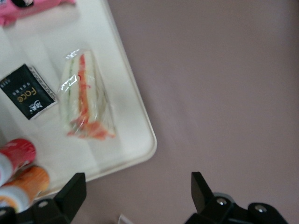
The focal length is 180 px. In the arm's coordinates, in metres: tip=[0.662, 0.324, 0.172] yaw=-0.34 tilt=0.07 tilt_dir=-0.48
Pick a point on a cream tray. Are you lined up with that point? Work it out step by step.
Cream tray: at (135, 116)
Spot straight below the gripper: (139, 128)
Gap right in the image ≈ -0.007 m
Gap up in the image ≈ 0.022 m
Image right, in the arm's axes = (cos(yaw), sin(yaw)) = (cos(-0.34), sin(-0.34)) = (0.943, -0.333)
Image up, in the arm's axes = (-sin(yaw), cos(yaw)) = (0.333, 0.943)
Move = gap right * image right + gap up * image up = -0.007 * (0.943, -0.333) + 0.022 * (0.333, 0.943) = (0.001, 0.023) m
Target = tip + move = (0.662, 0.324) + (0.001, 0.023) = (0.663, 0.347) m
Length of the move = sqrt(0.001^2 + 0.023^2) = 0.023 m
Lined up (within 0.02 m)? 0.023 >= 0.02, so no
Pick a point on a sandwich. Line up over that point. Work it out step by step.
Sandwich: at (84, 98)
Spot straight below the gripper: (139, 128)
Gap right in the image ≈ -0.069 m
Gap up in the image ≈ 0.061 m
Image right, in the arm's axes = (cos(yaw), sin(yaw)) = (cos(-0.34), sin(-0.34)) = (0.943, -0.333)
Image up, in the arm's axes = (-sin(yaw), cos(yaw)) = (0.333, 0.943)
Move = gap right * image right + gap up * image up = -0.069 * (0.943, -0.333) + 0.061 * (0.333, 0.943) = (-0.045, 0.081) m
Target = tip + move = (0.662, 0.324) + (-0.045, 0.081) = (0.617, 0.405) m
Length of the move = sqrt((-0.045)^2 + 0.081^2) = 0.093 m
Lined up before moving (within 0.02 m)? 0.093 >= 0.02, so no
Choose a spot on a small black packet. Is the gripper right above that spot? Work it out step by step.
Small black packet: at (28, 98)
Spot straight below the gripper: (139, 128)
Gap right in the image ≈ -0.171 m
Gap up in the image ≈ 0.061 m
Image right, in the arm's axes = (cos(yaw), sin(yaw)) = (cos(-0.34), sin(-0.34)) = (0.943, -0.333)
Image up, in the arm's axes = (-sin(yaw), cos(yaw)) = (0.333, 0.943)
Move = gap right * image right + gap up * image up = -0.171 * (0.943, -0.333) + 0.061 * (0.333, 0.943) = (-0.141, 0.114) m
Target = tip + move = (0.662, 0.324) + (-0.141, 0.114) = (0.521, 0.438) m
Length of the move = sqrt((-0.141)^2 + 0.114^2) = 0.181 m
Lined up (within 0.02 m)? 0.181 >= 0.02, so no
